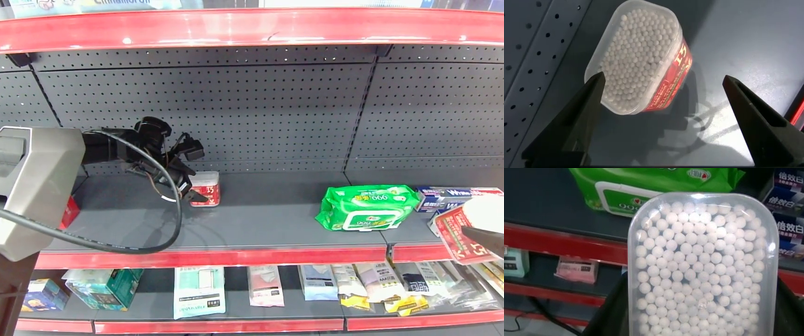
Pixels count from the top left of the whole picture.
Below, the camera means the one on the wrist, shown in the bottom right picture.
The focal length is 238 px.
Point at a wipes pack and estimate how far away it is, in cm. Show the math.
Position in the image: (651, 184)
Endpoints: (578, 186), (735, 186)
Apparent span = 735 - 578 = 157 px
Actual span ≈ 19.3 cm
Depth = focal length × actual span / apparent span = 238 × 19.3 / 157 = 29.3 cm
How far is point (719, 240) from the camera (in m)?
0.101
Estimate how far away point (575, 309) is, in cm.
118.6
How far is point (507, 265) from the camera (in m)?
0.696
